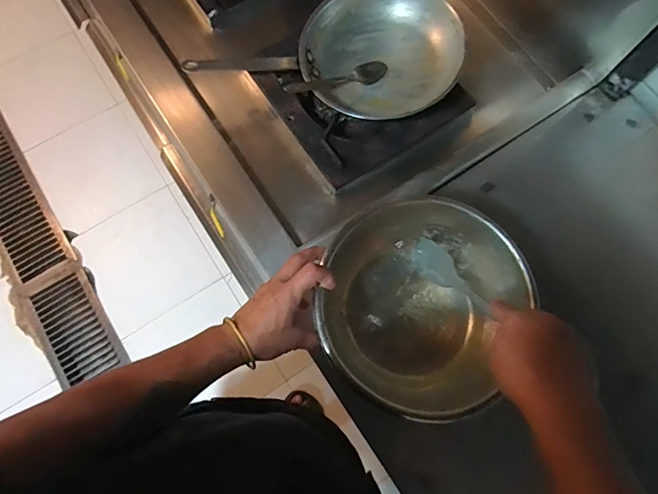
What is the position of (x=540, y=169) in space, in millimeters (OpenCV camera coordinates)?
(446, -163, 867)

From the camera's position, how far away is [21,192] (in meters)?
1.389

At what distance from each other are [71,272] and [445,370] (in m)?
1.264

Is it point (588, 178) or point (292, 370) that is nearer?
point (588, 178)

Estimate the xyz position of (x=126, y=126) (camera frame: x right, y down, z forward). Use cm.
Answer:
(-73.8, -44.0, 149.5)

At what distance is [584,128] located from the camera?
801 mm

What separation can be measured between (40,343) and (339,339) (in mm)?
1152

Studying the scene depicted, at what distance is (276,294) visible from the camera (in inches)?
18.58

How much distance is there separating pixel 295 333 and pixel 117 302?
106.9 centimetres

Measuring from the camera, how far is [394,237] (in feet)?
2.023

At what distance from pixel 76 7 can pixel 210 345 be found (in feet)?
3.276

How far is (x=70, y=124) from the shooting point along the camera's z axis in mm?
1502

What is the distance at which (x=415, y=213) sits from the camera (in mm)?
611

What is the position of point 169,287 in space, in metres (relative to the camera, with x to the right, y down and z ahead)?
(-0.527, 0.135, 1.359)

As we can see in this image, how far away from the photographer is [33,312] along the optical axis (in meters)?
1.297

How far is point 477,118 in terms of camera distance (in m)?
0.745

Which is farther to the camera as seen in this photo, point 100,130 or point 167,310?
point 100,130

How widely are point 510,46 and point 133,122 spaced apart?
127.2 centimetres

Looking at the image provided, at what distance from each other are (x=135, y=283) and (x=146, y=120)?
0.615m

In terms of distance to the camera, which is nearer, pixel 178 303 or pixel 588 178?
pixel 588 178

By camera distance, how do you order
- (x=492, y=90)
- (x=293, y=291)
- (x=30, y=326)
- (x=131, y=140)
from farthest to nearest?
(x=131, y=140)
(x=30, y=326)
(x=492, y=90)
(x=293, y=291)

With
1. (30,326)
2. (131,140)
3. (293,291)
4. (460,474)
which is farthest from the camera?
(131,140)

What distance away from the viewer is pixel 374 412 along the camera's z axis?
55.6 cm
